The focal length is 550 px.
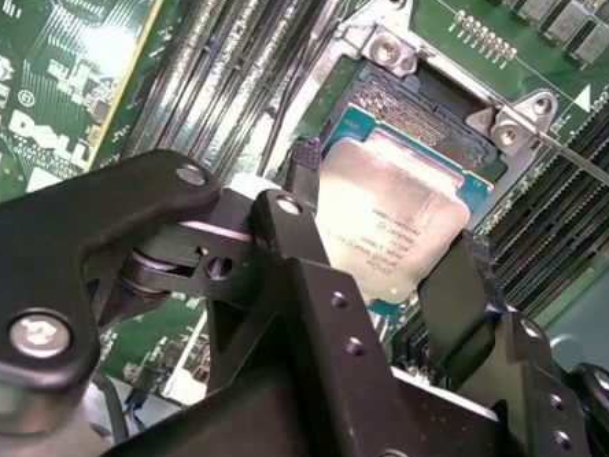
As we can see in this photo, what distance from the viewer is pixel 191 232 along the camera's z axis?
101 mm

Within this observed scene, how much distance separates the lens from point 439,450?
3.00 inches

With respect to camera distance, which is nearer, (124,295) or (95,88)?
(124,295)

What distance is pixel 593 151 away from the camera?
0.168m

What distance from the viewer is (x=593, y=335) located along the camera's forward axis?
186mm

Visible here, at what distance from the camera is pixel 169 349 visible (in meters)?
0.229

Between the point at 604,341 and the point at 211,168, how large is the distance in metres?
0.147

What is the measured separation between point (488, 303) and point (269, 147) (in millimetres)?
89

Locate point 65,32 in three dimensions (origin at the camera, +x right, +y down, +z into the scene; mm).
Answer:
(-72, -59, 170)

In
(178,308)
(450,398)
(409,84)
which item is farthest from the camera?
(178,308)

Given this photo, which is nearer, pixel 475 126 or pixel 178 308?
pixel 475 126

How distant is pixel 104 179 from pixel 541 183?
140mm

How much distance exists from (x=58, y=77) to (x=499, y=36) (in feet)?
0.445

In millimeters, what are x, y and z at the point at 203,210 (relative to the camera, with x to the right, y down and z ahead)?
(-19, -3, 106)

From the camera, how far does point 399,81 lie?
16.5 cm

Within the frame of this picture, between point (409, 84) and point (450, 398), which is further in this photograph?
point (409, 84)

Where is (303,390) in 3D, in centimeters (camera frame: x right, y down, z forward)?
(0.0, 2.2, 7.3)

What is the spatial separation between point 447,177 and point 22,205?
10.3 cm

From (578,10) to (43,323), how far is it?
6.00 inches

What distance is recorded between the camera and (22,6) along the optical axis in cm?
16.7

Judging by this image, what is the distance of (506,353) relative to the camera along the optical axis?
10.7 centimetres

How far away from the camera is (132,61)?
139 mm

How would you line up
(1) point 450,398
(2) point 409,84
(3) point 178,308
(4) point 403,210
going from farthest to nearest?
(3) point 178,308 > (2) point 409,84 > (4) point 403,210 > (1) point 450,398
